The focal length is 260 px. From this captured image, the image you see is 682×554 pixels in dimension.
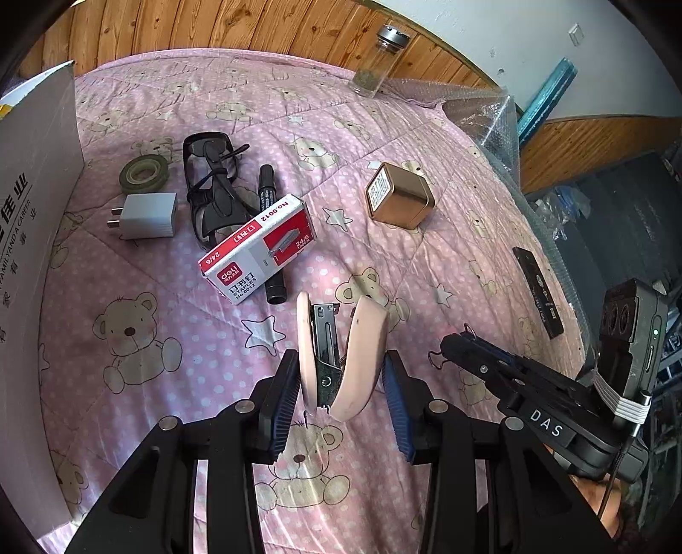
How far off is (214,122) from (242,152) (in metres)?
0.071

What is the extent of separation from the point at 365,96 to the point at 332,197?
40.4 cm

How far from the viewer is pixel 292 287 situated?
0.184 metres

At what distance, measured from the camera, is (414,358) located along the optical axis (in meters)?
0.197

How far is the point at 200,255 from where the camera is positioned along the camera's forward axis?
16.4 cm

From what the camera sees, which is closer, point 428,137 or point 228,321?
point 228,321

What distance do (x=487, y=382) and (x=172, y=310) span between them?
0.671 ft

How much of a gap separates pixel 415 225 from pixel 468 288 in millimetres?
89

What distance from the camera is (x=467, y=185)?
0.429m

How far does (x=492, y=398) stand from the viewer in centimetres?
21.3

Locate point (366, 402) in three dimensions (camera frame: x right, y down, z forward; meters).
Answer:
(0.011, 0.049, 0.105)

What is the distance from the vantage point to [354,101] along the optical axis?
1.371 feet

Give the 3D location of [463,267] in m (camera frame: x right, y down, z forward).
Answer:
(0.139, -0.024, 0.273)

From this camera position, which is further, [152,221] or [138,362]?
[152,221]

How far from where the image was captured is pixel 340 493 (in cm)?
12.7

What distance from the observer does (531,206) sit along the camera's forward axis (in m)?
1.264

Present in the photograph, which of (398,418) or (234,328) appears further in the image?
(234,328)
